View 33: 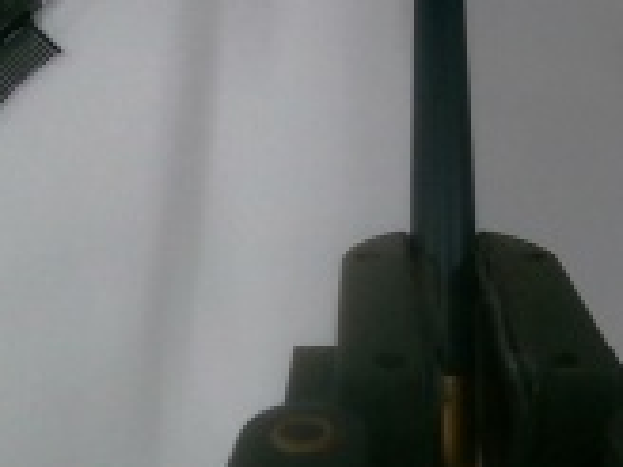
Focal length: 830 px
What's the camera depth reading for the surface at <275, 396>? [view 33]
16 centimeters

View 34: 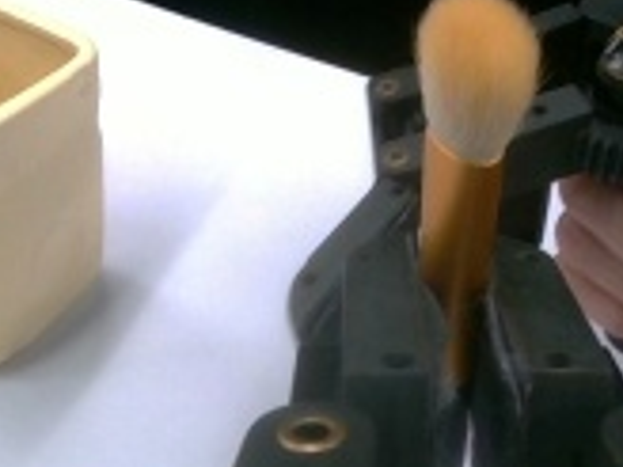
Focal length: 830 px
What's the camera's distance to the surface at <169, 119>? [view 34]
46 centimeters

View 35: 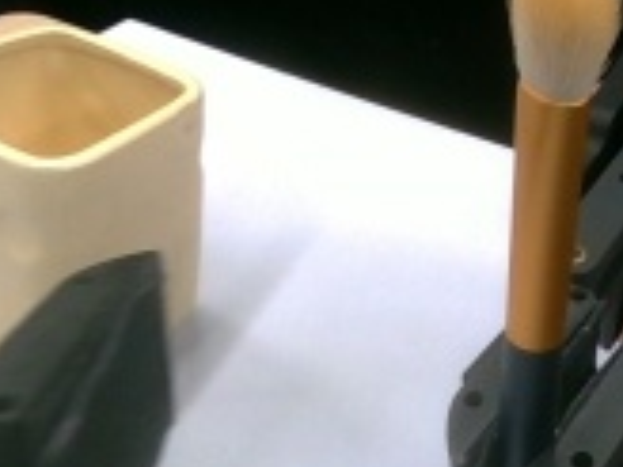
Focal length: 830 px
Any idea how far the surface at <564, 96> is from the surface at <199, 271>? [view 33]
9 centimeters

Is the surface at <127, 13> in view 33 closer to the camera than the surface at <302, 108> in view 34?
yes

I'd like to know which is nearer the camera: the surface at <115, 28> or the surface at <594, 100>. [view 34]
the surface at <594, 100>

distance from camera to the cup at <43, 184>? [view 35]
25 centimeters

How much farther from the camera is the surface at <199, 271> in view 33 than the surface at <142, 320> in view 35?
7 centimeters

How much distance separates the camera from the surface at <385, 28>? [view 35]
102 centimeters

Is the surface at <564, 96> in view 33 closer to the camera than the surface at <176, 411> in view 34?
yes

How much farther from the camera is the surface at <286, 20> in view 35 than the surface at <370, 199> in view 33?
94 centimeters

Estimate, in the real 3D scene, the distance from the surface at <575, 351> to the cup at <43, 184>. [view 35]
18 centimeters

